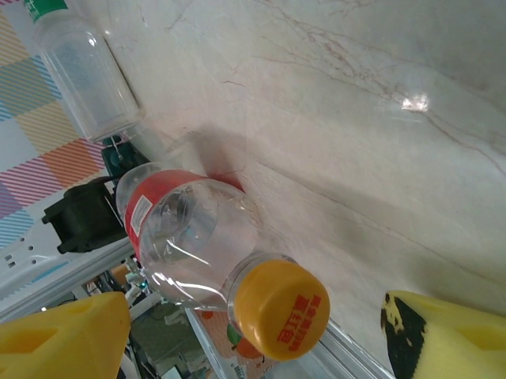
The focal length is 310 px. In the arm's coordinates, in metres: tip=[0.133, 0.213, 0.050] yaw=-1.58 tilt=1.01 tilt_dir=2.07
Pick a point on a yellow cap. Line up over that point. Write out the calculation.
Yellow cap: at (279, 309)
Going straight down, the gripper lands at: (264, 299)
Gap right in the picture ≈ 0.005 m
Gap up in the picture ≈ -0.001 m
Picture right, in the arm's axes = (cos(yaw), sin(yaw)) = (cos(-1.58), sin(-1.58)) = (-0.009, -1.000)
Picture up, in the arm's axes = (-sin(yaw), cos(yaw)) = (1.000, -0.009)
Move = gap right × picture right + gap up × picture up = 0.005 × (-0.009, -1.000) + (-0.001) × (1.000, -0.009) = (-0.001, -0.005) m
Target = tip + move = (0.133, 0.213) + (-0.001, -0.005) = (0.132, 0.208) m
Distance to move = √((-0.001)² + (-0.005)²) = 0.005 m
Lined up already (within 0.02 m)? 0.005 < 0.02, so yes
